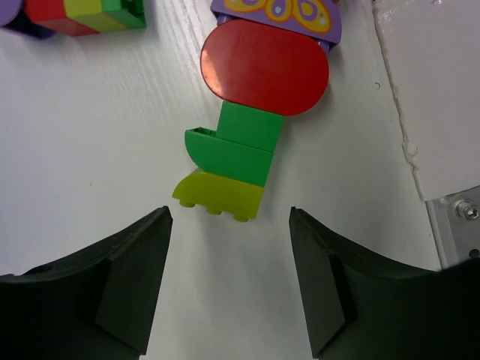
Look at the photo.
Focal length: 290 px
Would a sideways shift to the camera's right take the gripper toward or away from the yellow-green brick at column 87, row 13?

away from

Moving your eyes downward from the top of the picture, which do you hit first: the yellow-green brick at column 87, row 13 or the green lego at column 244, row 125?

the yellow-green brick

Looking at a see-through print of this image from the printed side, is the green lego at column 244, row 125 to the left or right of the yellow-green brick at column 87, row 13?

right

